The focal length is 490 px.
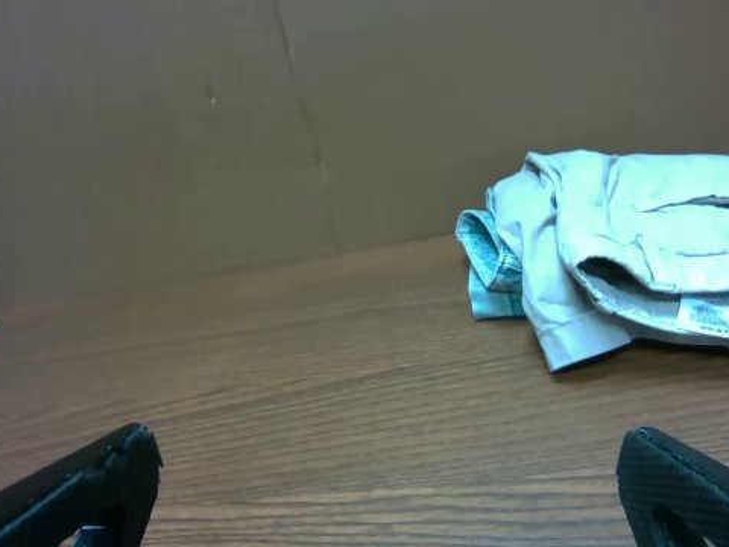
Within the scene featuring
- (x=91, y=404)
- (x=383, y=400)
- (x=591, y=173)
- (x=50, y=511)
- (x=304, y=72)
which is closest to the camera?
(x=50, y=511)

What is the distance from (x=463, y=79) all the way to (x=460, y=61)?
19 mm

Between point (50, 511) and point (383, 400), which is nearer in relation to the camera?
point (50, 511)

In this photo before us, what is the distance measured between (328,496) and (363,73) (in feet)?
1.381

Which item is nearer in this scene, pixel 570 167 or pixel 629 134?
pixel 570 167

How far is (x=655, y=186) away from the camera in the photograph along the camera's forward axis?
411 millimetres

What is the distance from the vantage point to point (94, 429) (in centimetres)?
43.4

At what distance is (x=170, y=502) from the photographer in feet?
1.119

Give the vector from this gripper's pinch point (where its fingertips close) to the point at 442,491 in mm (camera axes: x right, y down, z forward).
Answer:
(43, 98, 202)

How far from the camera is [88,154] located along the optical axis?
608mm

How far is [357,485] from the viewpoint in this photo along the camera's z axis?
316 mm

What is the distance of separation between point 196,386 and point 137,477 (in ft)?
1.276

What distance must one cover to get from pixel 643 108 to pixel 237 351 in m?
0.508

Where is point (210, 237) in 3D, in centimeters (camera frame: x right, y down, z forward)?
(-20.1, -4.7, 65.6)

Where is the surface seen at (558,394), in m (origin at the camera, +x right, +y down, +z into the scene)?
(0.138, 0.086, 0.344)

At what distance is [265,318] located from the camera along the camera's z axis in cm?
54.3

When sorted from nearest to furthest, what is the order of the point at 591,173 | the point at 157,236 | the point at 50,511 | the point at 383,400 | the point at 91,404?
the point at 50,511, the point at 383,400, the point at 591,173, the point at 91,404, the point at 157,236

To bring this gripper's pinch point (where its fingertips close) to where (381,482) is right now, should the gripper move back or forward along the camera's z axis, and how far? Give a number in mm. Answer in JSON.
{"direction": "forward", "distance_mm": 219}

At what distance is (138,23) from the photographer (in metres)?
0.524

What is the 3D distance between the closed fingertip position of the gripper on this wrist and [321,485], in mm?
253

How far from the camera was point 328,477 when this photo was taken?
327 mm

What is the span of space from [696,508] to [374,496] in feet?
0.857

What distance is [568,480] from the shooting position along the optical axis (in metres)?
0.282

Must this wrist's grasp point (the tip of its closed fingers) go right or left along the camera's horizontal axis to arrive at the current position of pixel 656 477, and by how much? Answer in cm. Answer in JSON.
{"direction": "right", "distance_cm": 4.5}

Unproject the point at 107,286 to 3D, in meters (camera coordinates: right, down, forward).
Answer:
(-0.364, 0.018, 0.713)

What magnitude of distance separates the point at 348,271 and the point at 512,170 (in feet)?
0.753

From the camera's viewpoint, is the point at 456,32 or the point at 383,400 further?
the point at 456,32
